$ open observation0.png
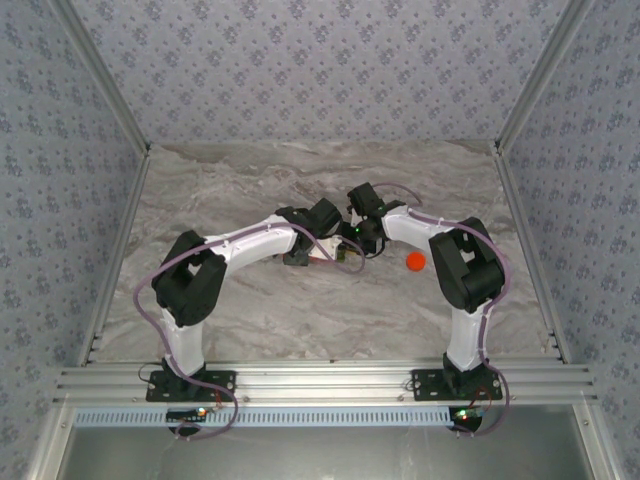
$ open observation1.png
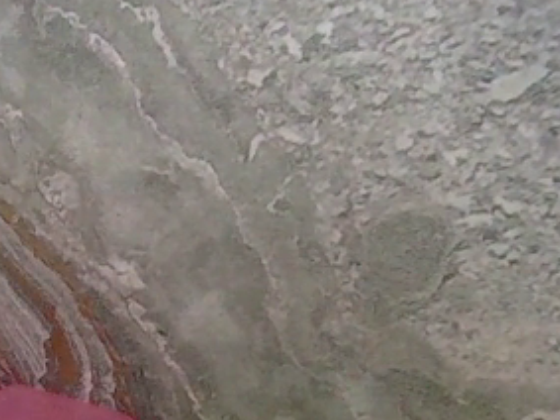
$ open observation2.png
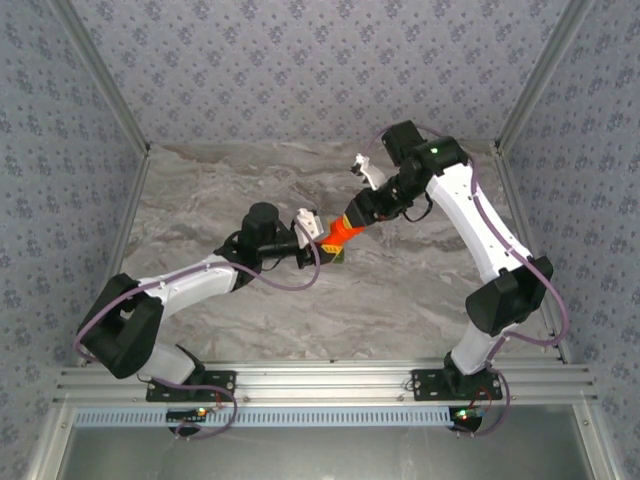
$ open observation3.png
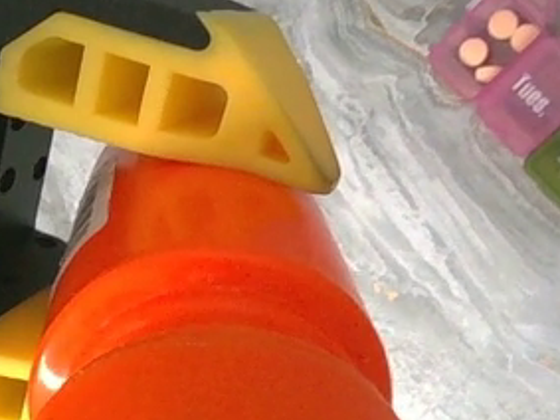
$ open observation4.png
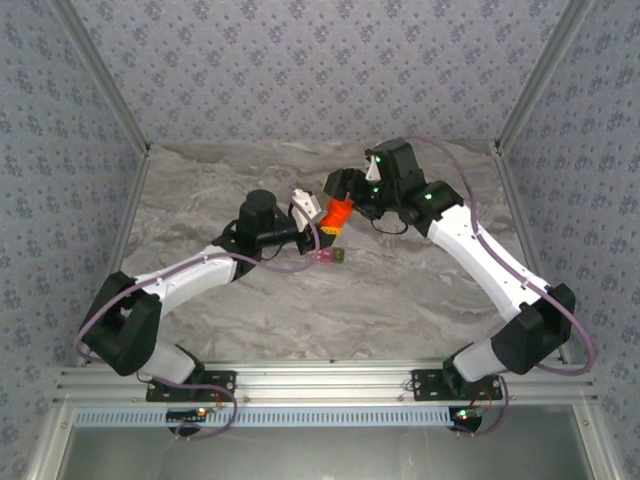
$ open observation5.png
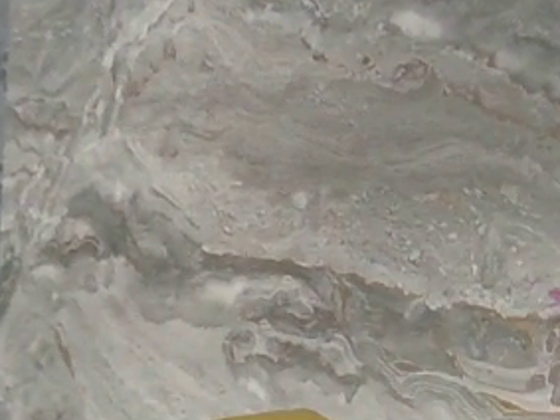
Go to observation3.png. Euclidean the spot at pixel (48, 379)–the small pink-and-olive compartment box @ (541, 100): 24 centimetres
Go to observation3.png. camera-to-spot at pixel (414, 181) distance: 34 centimetres
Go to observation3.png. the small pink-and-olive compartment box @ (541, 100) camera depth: 30 centimetres
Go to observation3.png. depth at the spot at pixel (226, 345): 8 centimetres
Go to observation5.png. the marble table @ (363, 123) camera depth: 43 centimetres
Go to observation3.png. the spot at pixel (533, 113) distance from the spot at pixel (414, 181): 6 centimetres
